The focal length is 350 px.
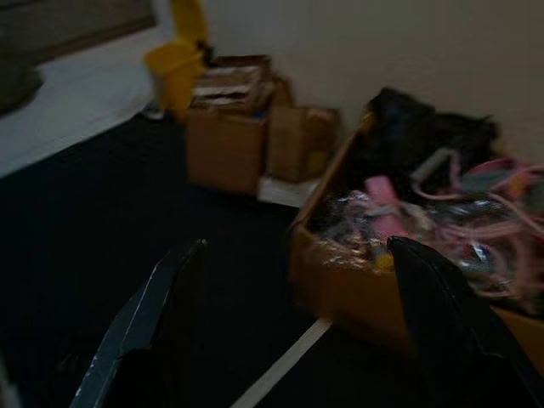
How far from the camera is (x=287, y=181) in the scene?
40.60 inches

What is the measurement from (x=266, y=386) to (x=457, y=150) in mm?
661

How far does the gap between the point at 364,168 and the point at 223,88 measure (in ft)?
1.58

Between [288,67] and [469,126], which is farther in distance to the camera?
[288,67]

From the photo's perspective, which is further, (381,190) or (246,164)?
(246,164)

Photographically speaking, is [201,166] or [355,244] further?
[201,166]

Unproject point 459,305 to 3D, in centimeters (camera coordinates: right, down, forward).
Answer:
(4.1, 2.3, 7.5)

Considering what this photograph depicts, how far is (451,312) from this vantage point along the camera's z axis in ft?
0.24

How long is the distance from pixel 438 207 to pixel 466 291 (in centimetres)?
66.5

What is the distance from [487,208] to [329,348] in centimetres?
46.4

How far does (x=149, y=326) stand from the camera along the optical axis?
6.9cm

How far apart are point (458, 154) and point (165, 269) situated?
0.77 m

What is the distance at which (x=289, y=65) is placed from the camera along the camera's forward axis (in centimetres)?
111.2

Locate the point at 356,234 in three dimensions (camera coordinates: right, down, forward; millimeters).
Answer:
(146, 58, 604)

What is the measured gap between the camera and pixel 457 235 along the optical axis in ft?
2.06

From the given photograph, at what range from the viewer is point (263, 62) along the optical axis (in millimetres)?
1079

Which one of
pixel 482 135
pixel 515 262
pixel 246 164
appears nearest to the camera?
pixel 515 262

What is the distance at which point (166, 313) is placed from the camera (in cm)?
7.2

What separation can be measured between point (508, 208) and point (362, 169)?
0.972 ft

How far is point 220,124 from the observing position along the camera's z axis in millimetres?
1030

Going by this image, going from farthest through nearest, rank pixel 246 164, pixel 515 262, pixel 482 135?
pixel 246 164
pixel 482 135
pixel 515 262

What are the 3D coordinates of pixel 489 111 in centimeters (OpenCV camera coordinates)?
(47.7, -19.5, 76.2)

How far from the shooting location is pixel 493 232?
0.60 meters
